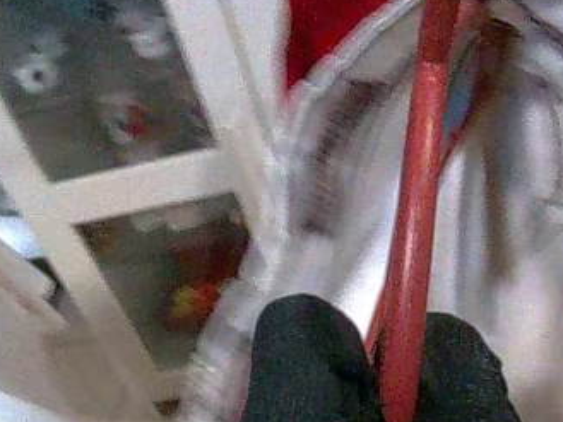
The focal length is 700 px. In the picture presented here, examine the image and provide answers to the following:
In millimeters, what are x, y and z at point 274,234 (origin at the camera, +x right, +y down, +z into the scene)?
(-2, 7, 201)

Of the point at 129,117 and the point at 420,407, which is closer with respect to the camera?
the point at 420,407

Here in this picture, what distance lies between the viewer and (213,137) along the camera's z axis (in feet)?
2.951

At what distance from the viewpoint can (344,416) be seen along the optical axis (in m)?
0.065

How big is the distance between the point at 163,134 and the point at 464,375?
2.856ft

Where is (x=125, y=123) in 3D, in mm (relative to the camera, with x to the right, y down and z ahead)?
(-200, -111, 922)

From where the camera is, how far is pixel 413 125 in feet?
0.270

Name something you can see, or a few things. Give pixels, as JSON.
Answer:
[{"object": "red hanger", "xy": [428, 158]}]

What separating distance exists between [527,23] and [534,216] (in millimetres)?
42

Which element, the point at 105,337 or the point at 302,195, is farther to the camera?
the point at 105,337

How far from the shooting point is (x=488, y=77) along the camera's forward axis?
162 mm

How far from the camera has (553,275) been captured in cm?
14.7

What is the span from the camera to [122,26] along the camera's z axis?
86.0cm

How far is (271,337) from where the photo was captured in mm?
78

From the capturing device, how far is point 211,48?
809 mm

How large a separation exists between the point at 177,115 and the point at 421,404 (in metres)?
0.839

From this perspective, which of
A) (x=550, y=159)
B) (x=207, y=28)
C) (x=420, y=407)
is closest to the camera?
(x=420, y=407)
